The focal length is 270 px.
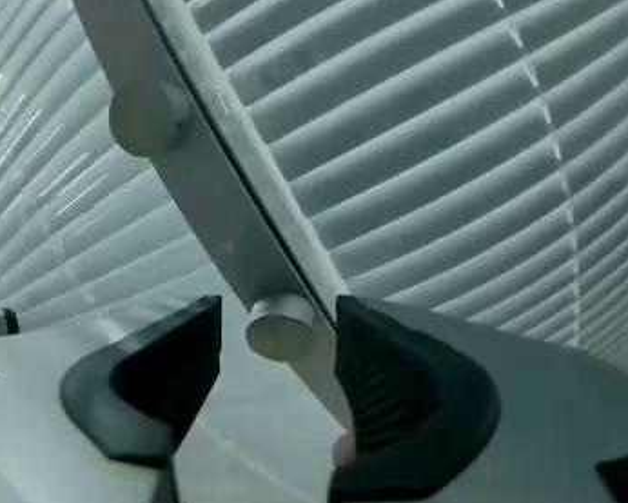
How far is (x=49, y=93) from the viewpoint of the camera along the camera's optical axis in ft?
0.367

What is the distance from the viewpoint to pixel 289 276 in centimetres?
11.7

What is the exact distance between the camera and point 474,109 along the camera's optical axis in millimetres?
110

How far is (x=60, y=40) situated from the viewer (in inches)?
3.71

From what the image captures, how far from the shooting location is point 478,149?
0.120 metres

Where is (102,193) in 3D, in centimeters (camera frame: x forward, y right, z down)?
(14.6, -13.7, -3.0)

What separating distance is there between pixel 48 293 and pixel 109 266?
0.333 feet

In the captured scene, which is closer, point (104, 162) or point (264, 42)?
point (264, 42)

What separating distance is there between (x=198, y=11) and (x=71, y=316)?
272 millimetres

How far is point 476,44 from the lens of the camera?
94 millimetres

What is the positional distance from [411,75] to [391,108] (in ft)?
0.058

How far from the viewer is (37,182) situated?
14.5cm

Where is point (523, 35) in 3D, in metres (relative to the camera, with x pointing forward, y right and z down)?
(0.089, 0.108, -0.094)

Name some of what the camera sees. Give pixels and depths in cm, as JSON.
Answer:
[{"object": "round knob", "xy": [280, 333], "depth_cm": 11.6}]

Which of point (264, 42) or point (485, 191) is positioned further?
point (485, 191)

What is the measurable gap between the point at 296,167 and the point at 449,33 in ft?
0.317

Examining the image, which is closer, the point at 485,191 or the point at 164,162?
the point at 164,162

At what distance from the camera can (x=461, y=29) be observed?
0.298 feet
